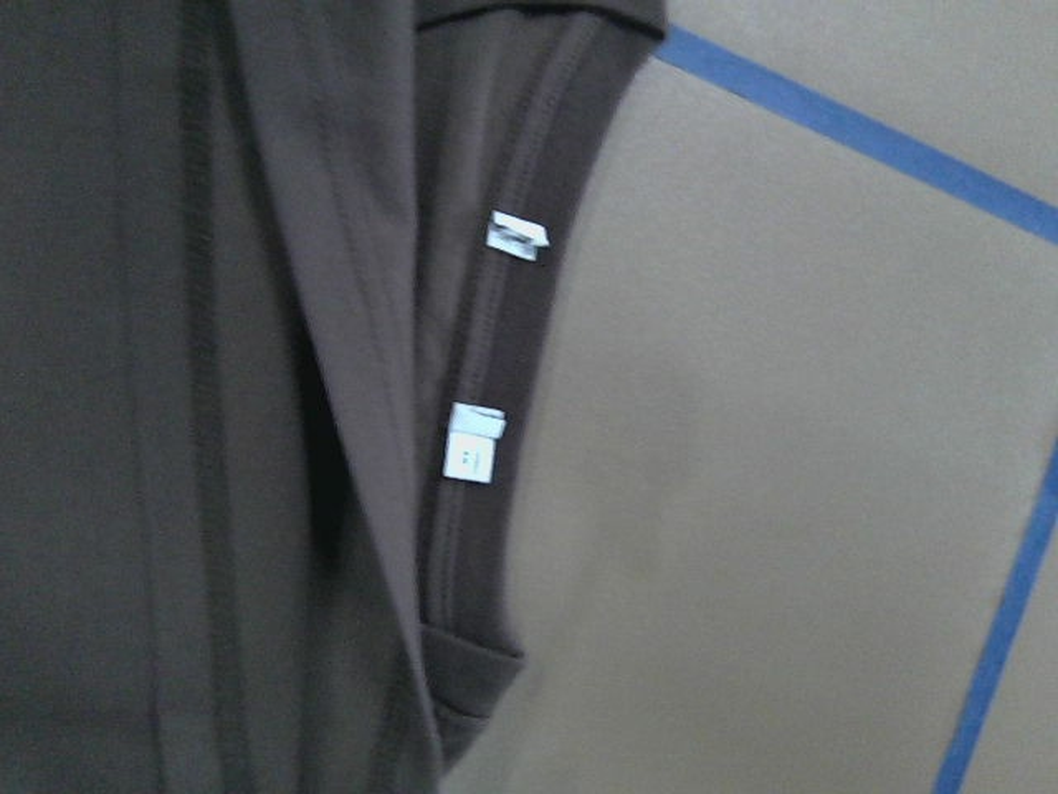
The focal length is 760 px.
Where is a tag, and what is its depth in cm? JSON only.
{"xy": [513, 235], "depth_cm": 19.4}
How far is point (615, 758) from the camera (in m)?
0.22
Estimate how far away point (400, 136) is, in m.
0.18
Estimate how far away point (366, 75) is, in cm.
18.3
